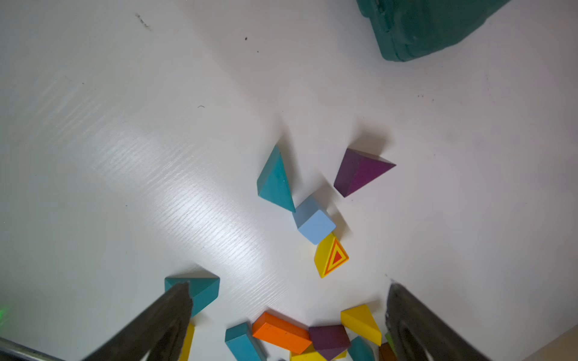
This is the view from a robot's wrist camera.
Query: I'm checking: point column 513, row 280 further than 0.7 meters from the camera?
Result: no
Query: Estimate the distance from the camera to point column 434, row 86.
Result: 0.20 meters
Query: distance camera point column 422, row 304
Result: 0.08 meters
Query: Please compare point column 149, row 342 and point column 157, row 202 and say which is nearer to the camera.
Result: point column 149, row 342
Query: Find the distance between point column 324, row 26 and the camera.
Result: 0.17 meters
